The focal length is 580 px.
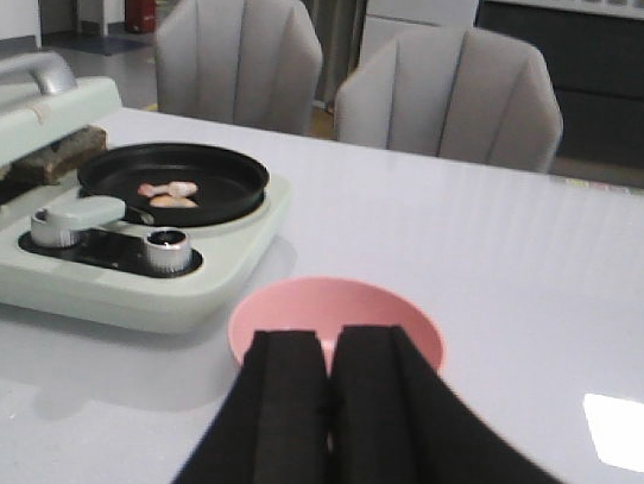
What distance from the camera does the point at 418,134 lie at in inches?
52.76

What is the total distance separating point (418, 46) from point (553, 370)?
3.309 feet

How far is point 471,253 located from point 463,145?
75.1 centimetres

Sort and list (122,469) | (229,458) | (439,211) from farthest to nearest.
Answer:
(439,211) → (122,469) → (229,458)

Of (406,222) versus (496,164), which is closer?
(406,222)

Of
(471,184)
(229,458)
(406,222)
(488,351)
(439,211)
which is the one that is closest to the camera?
(229,458)

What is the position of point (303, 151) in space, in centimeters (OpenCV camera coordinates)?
(-2.7, -13.4, 85.9)

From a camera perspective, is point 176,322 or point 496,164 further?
point 496,164

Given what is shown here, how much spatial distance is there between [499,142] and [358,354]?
124.3 cm

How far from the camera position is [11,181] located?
0.504 metres

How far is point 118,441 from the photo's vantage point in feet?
1.136

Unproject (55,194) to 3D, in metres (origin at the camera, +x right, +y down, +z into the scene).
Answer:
(-0.223, -0.040, 0.489)

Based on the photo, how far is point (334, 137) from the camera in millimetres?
1289

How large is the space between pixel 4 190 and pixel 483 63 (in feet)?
3.507

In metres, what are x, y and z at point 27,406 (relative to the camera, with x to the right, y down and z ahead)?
(-0.179, 0.099, 0.363)

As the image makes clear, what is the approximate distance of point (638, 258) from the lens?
0.656m

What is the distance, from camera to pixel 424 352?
1.181ft

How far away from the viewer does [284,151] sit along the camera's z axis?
84.8 centimetres

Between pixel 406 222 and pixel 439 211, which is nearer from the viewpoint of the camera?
pixel 406 222

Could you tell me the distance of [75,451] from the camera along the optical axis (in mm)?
337

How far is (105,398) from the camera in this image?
0.374m

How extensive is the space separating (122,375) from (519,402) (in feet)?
0.885

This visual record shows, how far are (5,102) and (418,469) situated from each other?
511 millimetres
